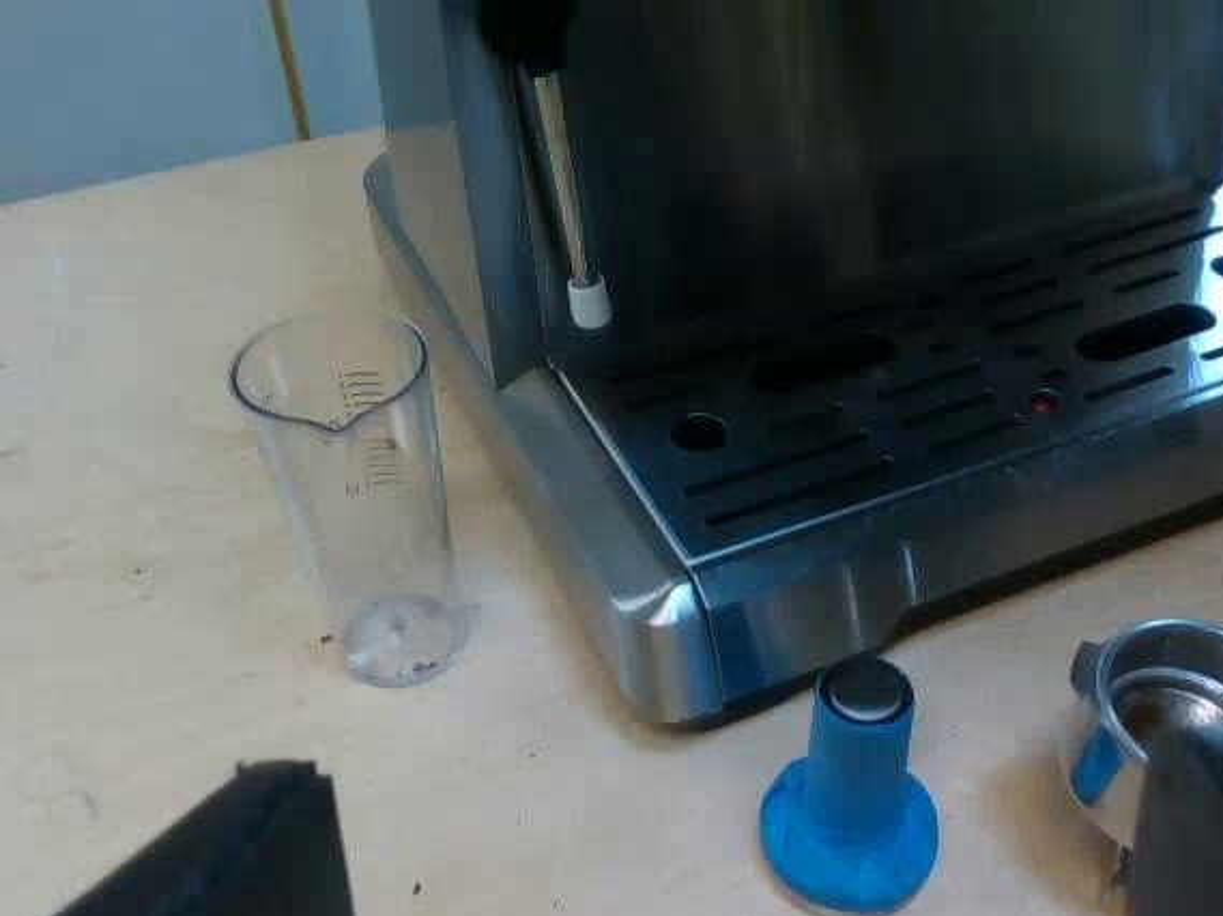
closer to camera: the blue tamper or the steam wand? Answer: blue tamper
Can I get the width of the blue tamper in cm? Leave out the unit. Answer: 4.5
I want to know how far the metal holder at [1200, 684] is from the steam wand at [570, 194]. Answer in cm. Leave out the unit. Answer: 23.1
